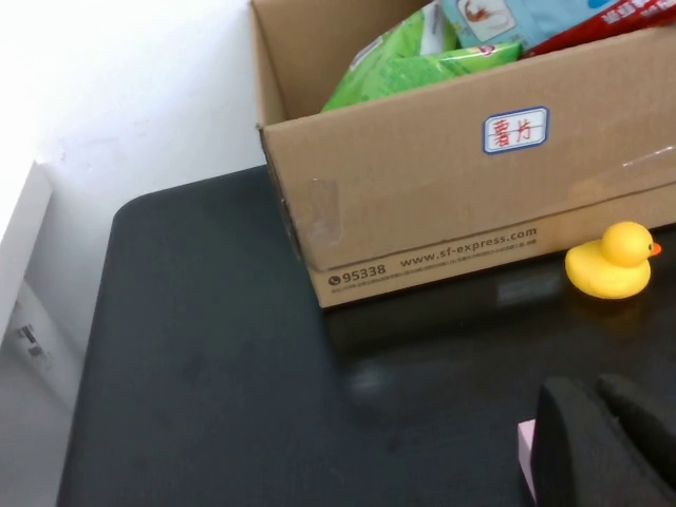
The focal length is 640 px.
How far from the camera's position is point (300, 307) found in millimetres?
434

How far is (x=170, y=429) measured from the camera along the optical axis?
1.248ft

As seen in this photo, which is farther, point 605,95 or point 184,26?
point 184,26

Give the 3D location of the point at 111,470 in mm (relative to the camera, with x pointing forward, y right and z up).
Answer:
(368, -127, -120)

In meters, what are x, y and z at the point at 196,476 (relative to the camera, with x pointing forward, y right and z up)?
(0.352, -0.075, -0.118)

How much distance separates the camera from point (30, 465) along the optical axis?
0.632 m

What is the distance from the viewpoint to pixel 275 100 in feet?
1.469

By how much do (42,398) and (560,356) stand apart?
19.32 inches

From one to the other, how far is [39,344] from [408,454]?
0.391m

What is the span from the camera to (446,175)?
36.6 cm

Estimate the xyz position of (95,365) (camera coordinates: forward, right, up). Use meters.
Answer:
(0.435, -0.162, -0.071)

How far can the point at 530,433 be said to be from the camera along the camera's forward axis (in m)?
0.298

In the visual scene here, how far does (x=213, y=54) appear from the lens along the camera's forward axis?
0.527m

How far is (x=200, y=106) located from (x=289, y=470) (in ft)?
1.104

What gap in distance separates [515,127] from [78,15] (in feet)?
1.148

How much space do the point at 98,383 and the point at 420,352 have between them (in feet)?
0.695

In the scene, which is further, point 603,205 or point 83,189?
point 83,189

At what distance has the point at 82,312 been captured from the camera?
26.67 inches

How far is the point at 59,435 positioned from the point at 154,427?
329 mm

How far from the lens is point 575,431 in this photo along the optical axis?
0.297 ft

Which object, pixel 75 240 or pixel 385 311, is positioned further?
pixel 75 240
